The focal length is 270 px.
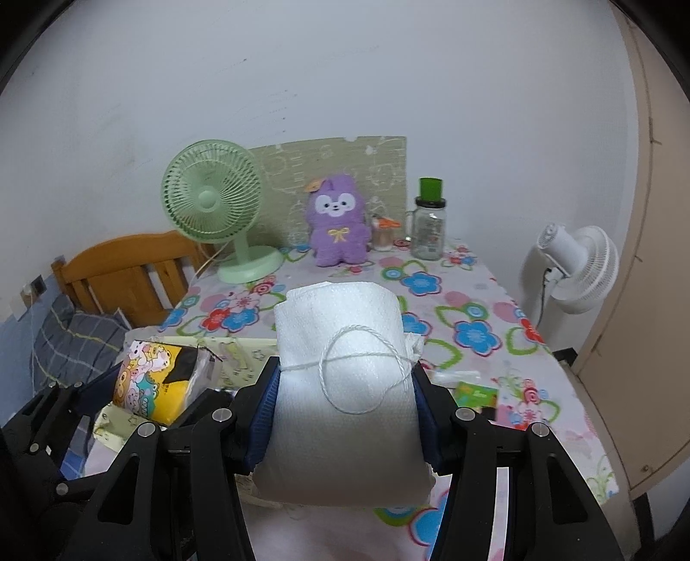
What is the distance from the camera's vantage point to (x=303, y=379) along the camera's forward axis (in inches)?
3.78

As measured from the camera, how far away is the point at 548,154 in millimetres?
549

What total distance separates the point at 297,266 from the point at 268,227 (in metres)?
0.18

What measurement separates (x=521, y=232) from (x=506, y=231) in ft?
0.21

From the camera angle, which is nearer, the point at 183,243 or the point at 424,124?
the point at 424,124

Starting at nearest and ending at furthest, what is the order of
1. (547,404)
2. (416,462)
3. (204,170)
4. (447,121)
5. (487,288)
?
(416,462), (547,404), (204,170), (487,288), (447,121)

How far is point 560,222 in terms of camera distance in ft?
2.19

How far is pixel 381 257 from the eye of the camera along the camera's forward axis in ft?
2.05

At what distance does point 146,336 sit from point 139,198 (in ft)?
1.42

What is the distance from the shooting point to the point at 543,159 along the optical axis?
56.0cm

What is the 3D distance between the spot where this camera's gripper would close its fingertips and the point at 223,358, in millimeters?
209

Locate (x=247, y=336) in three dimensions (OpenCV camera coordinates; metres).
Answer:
(-0.160, 0.068, 0.422)

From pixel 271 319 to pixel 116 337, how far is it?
0.74 metres

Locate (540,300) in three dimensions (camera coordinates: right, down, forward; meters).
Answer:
(0.628, 0.017, 0.672)

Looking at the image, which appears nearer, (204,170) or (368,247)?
(204,170)

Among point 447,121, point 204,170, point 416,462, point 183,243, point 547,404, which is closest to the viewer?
point 416,462

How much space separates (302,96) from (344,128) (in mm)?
137

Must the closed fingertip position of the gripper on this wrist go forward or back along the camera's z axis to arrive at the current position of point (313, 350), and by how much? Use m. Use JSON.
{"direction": "back", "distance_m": 0.031}

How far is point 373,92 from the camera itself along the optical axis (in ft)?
1.66

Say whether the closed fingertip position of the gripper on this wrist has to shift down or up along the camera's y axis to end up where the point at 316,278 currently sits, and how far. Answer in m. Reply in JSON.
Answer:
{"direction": "up", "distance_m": 0.072}

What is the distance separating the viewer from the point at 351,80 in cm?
48.8

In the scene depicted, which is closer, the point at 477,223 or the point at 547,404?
the point at 547,404

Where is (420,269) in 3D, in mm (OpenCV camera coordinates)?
(172, -56, 567)

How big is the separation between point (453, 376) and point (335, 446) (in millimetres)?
256

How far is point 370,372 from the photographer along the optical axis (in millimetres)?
91

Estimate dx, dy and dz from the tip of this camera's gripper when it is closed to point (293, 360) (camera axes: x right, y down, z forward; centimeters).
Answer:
(-2.1, -1.1, -2.8)

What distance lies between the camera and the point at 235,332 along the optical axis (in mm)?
432
